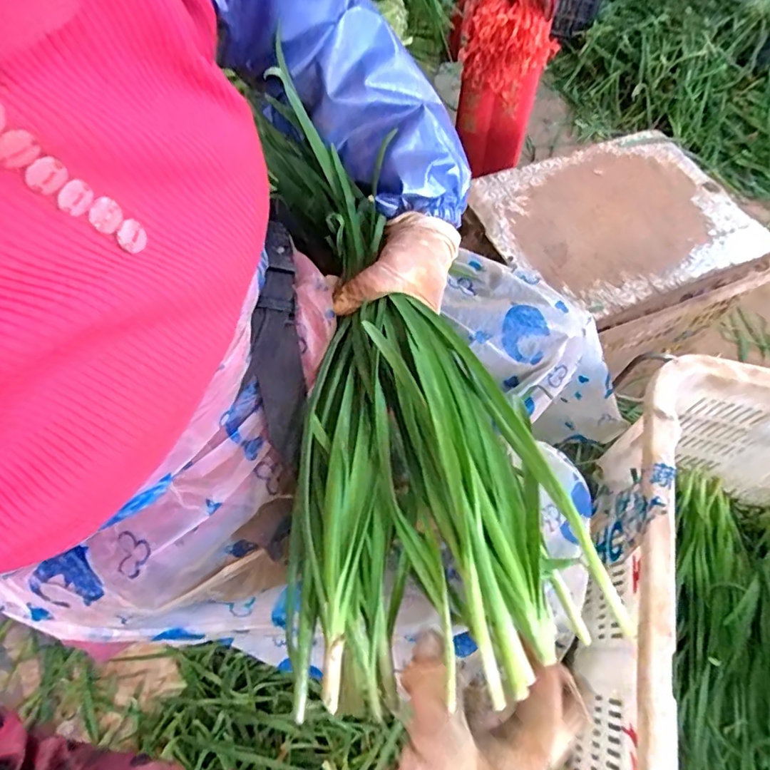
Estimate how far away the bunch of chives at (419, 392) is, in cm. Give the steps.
Endpoints: (271, 67), (305, 712)
True span ≈ 44.8 cm
Span in pixels = √((305 - 271)² + (712 - 67)²) = 646 px
Focal length ≈ 490 px
Depth = focal length × true span / span in pixels = 490 × 44.8 / 646 = 34.0 cm
